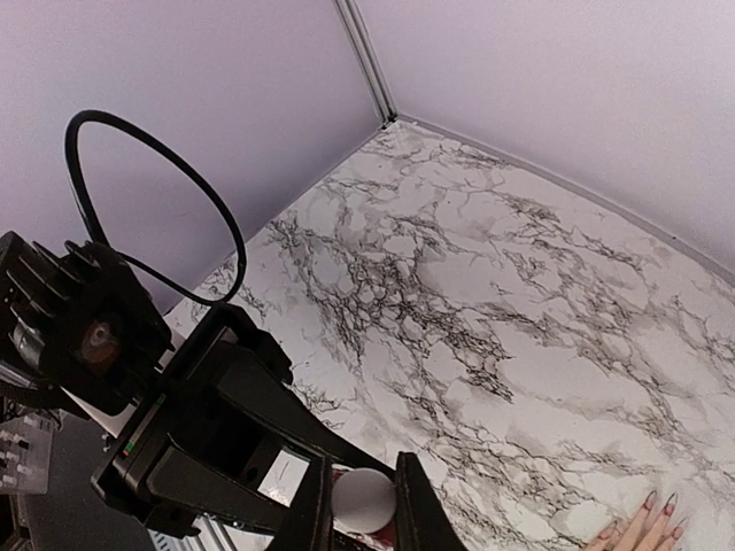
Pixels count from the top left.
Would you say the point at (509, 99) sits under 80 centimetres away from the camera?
Yes.

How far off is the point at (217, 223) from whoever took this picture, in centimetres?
75.6 centimetres.

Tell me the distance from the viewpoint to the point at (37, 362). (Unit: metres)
0.068 metres.

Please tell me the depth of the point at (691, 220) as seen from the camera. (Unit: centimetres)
41.5 centimetres.

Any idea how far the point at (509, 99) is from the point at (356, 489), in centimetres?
64.5 centimetres.

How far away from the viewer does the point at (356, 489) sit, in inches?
3.0 inches.

